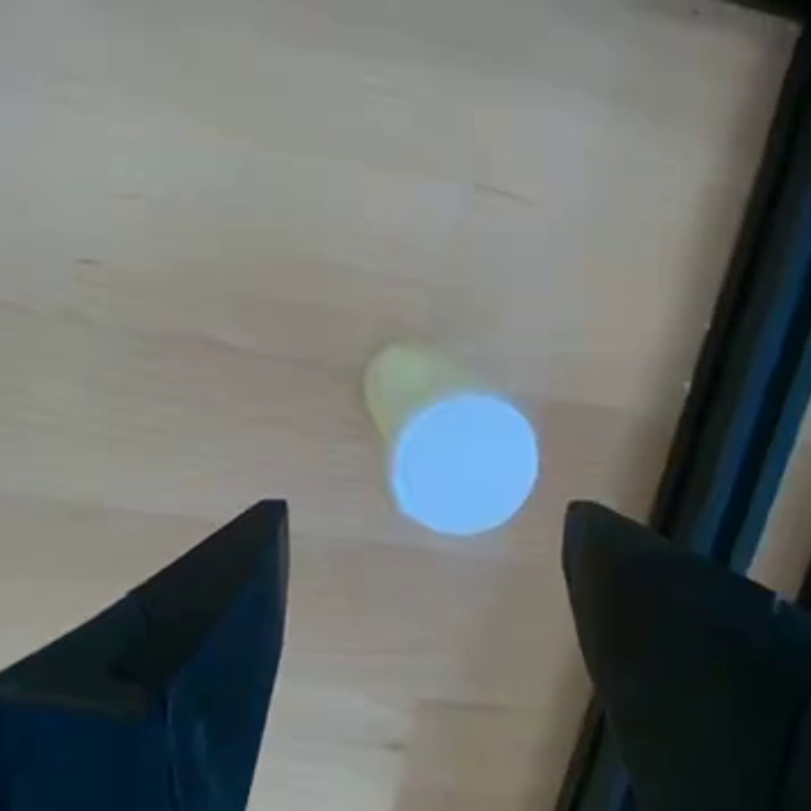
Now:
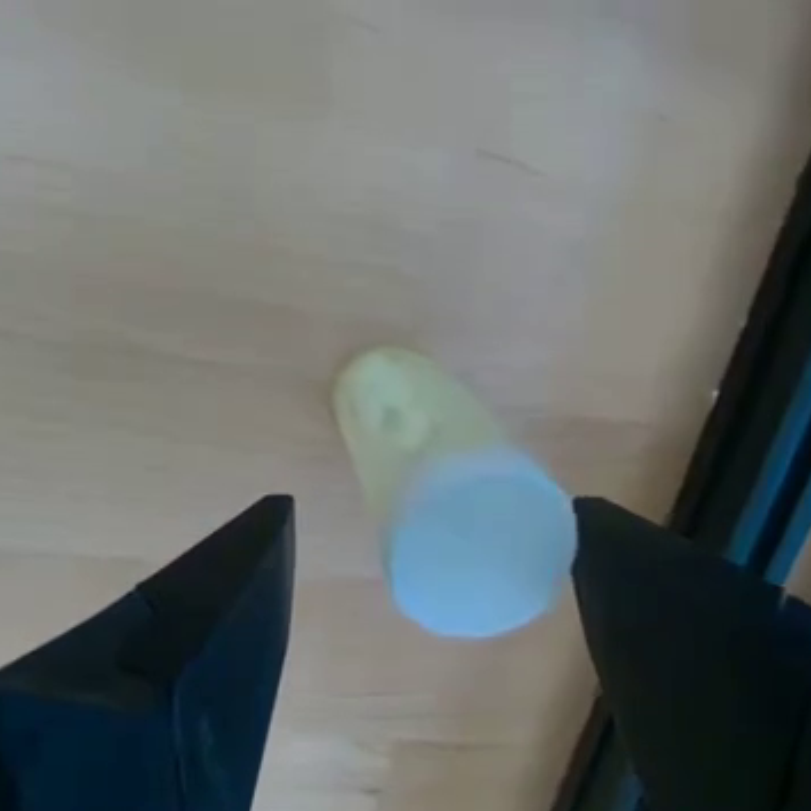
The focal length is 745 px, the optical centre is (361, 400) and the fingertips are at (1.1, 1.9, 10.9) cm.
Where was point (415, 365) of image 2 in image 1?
[428, 355]
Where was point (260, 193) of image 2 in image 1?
[307, 218]
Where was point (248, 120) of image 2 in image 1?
[298, 161]
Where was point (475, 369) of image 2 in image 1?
[482, 363]
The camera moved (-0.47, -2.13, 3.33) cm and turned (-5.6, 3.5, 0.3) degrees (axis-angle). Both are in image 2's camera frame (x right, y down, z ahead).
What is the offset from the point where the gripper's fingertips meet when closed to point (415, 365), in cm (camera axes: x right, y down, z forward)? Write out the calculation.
Same point in image 1: (428, 355)
Lens distortion: small
Corrected for the turn = (428, 355) rotated by (5.6, -3.5, -0.3) degrees = (382, 281)
Disparity in y = 281 - 365 = -84 px
Pixels from centre = 281 - 400 = -119 px
Depth = (focal length * move down - pixels from centre * move ahead) / disparity = (745 * (-2.13) - (-119) * 3.33) / (-84) = (-1586.85 - (-396.27)) / (-84) = -1190.58 / (-84) = 14.2 cm
Right of the camera = (x - centre x) * depth / focal length = (415 - 361) * 14.2 / 745 = 1.0 cm
Down from the camera = (y - centre y) * depth / focal length = (365 - 400) * 14.2 / 745 = -0.7 cm
Offset = (right, down, depth) - fingertips = (1.0, -0.7, 14.2) - (1.1, 1.9, 10.9) = (-0.1, -2.6, 3.3) cm
Is that point where the fingertips would close? no
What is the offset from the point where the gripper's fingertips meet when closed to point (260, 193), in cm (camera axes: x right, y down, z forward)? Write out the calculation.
Same point in image 1: (307, 218)
Lens distortion: small
Corrected for the turn = (307, 218) rotated by (5.6, -3.5, -0.3) degrees = (257, 138)
Disparity in y = 138 - 193 = -55 px
Pixels from centre = 138 - 400 = -262 px
Depth = (focal length * move down - pixels from centre * move ahead) / disparity = (745 * (-2.13) - (-262) * 3.33) / (-55) = (-1586.85 - (-872.46)) / (-55) = -714.39 / (-55) = 13.0 cm
Right of the camera = (x - centre x) * depth / focal length = (260 - 361) * 13.0 / 745 = -1.8 cm
Down from the camera = (y - centre y) * depth / focal length = (193 - 400) * 13.0 / 745 = -3.6 cm
Offset = (right, down, depth) - fingertips = (-1.8, -3.6, 13.0) - (1.1, 1.9, 10.9) = (-2.9, -5.5, 2.1) cm
Is that point where the fingertips would close? no
